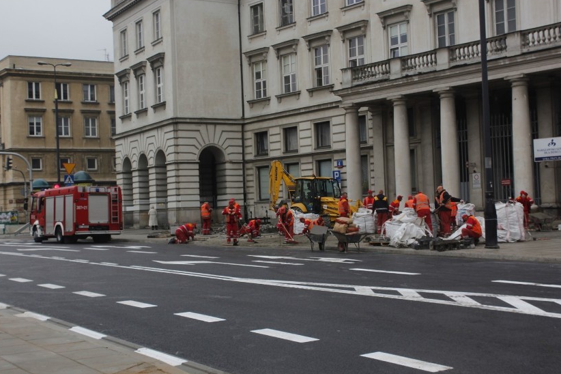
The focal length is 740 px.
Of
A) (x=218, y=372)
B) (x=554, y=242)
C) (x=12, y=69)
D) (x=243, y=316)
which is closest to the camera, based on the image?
(x=218, y=372)

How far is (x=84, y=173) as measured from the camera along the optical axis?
56.3m

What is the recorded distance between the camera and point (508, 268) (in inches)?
610

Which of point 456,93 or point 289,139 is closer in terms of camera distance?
point 456,93

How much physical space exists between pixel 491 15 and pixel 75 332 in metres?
27.1

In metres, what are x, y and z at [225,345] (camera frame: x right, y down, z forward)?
(-0.61, 1.76, 8.22)

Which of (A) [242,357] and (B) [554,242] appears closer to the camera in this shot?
(A) [242,357]

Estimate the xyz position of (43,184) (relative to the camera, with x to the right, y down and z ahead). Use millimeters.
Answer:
(-18232, -184, 57002)

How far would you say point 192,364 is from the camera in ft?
23.7

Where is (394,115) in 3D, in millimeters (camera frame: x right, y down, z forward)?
(5108, -3206, 33292)

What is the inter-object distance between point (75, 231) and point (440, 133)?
17139 millimetres

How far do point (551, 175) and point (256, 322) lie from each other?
22.7 m

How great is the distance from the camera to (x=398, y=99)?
32289mm

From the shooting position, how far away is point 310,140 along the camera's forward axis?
41644 mm

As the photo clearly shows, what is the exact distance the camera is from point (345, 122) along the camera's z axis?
35639mm

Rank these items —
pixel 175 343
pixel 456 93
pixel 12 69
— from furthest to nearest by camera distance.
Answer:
pixel 12 69, pixel 456 93, pixel 175 343

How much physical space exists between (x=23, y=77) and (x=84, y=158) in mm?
10177

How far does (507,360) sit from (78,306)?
722 centimetres

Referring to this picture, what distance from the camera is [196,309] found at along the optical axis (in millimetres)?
10931

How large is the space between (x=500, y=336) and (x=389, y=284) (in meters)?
5.01

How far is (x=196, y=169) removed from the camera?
148 ft

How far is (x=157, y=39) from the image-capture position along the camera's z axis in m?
46.4
